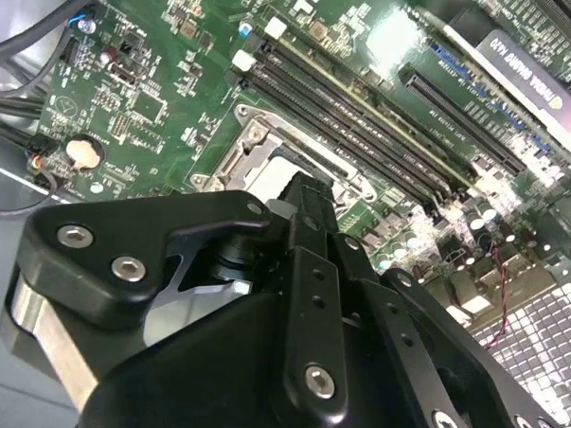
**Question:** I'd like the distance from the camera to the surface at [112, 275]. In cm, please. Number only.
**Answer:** 7.0

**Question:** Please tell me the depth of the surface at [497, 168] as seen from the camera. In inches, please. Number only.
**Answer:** 8.9

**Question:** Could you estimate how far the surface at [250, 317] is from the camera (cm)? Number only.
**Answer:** 8.1

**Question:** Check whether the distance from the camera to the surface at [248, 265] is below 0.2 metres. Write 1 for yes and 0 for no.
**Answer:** 1

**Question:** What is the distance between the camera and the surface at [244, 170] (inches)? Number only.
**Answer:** 8.9

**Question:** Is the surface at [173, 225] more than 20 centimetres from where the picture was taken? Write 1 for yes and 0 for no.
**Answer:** 0

